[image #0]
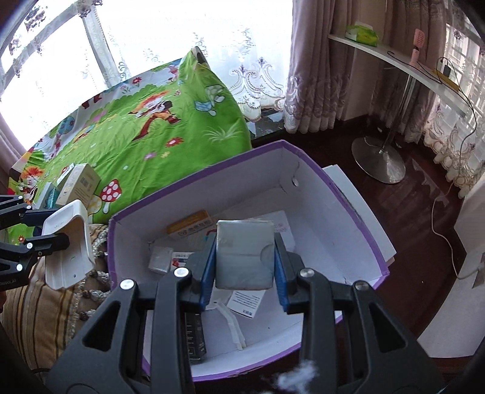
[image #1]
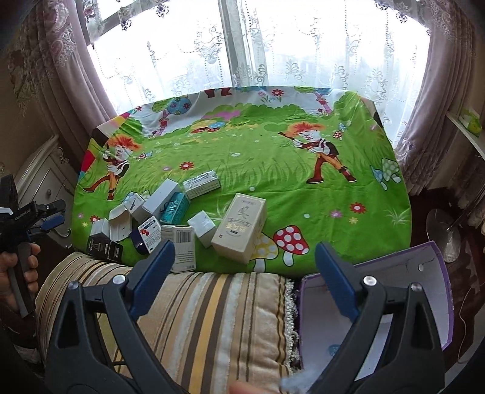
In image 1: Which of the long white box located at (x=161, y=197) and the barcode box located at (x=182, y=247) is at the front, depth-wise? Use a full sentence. Of the long white box located at (x=161, y=197) and the barcode box located at (x=182, y=247), the one in front from the camera's view is the barcode box.
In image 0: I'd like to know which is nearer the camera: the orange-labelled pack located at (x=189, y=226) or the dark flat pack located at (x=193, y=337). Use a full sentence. Of the orange-labelled pack located at (x=189, y=226) and the dark flat pack located at (x=193, y=337), the lower depth value goes to the dark flat pack.
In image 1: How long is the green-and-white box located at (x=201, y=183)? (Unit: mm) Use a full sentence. At its longest, the green-and-white box located at (x=201, y=183) measures roughly 75 mm.
